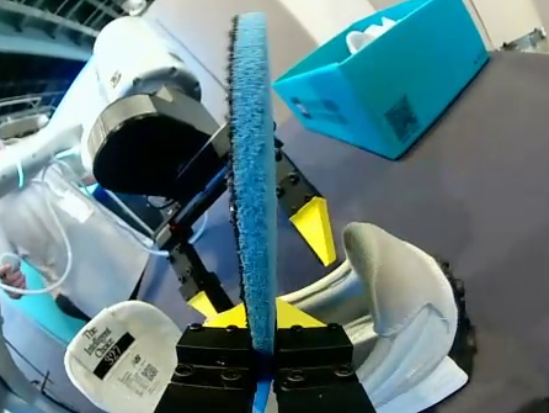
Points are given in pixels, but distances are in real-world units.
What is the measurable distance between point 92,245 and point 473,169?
92.8cm

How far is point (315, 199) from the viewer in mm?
146

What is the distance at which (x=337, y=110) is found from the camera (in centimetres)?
34.7

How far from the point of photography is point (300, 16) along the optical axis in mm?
1249

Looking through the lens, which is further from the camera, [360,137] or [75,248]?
[75,248]

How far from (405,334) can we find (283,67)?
1697 mm

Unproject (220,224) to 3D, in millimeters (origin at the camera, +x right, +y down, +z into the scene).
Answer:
(-119, 41, 569)

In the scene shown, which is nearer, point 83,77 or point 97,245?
point 97,245

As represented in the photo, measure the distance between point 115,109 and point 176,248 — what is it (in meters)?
0.118

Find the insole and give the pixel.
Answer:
(252, 174)

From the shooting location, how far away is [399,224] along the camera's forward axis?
237mm

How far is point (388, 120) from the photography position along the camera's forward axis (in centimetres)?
27.9

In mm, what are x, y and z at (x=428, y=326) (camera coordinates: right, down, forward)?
(65, 49, 86)

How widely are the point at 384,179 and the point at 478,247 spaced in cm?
15.6

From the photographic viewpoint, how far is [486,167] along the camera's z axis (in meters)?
0.193

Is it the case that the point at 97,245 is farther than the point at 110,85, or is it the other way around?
the point at 97,245

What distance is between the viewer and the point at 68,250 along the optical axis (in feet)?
1.986

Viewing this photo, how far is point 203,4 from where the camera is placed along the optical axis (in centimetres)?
126.1
